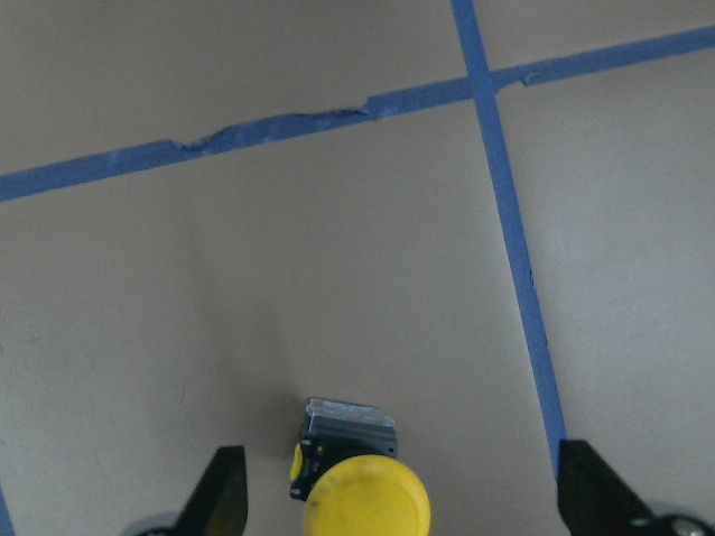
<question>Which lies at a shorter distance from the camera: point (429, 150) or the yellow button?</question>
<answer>the yellow button</answer>
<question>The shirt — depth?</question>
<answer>I'd need a view that shows the shirt, and this one doesn't.</answer>
